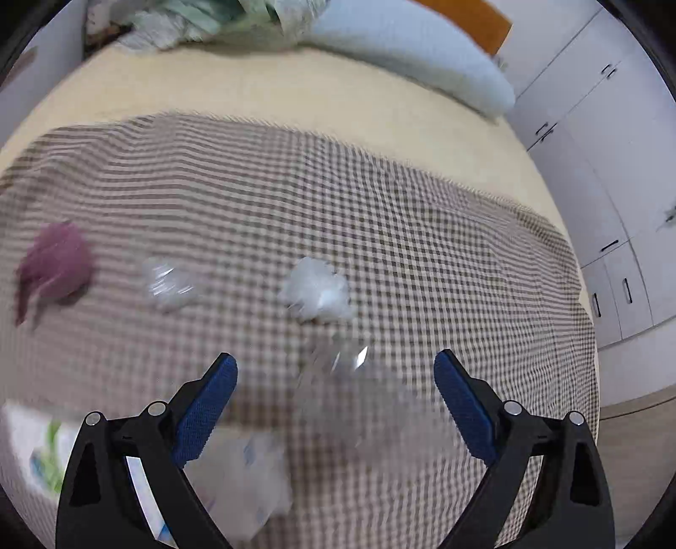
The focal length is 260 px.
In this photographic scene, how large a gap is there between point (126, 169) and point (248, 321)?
26.2 cm

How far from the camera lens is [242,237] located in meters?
0.257

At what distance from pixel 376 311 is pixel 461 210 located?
10.89 inches

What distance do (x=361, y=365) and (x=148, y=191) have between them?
310mm

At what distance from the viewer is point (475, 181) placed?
48.6cm

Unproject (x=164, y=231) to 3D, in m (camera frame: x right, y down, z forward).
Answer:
(-0.178, -0.055, 0.227)

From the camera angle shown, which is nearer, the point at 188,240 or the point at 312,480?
the point at 312,480

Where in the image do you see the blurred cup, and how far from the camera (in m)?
[347, 375], 0.242 m

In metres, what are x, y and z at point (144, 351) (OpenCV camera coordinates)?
(-0.169, 0.060, 0.181)

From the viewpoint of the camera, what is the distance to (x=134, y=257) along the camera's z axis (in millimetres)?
205

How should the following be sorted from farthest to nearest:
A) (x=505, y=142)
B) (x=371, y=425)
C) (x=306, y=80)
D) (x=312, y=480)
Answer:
(x=505, y=142) → (x=306, y=80) → (x=371, y=425) → (x=312, y=480)

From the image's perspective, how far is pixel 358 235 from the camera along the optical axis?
31.1 centimetres

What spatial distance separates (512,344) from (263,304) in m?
0.380

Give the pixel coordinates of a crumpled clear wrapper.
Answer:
(168, 283)

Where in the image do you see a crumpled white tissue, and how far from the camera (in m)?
[317, 291], 0.265 m

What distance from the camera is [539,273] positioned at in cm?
46.1

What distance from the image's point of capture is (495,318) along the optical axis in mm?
348

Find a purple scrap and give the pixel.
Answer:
(55,265)

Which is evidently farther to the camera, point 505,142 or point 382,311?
point 505,142

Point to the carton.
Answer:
(42, 455)

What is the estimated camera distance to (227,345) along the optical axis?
213 millimetres

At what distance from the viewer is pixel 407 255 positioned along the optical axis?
1.073 ft
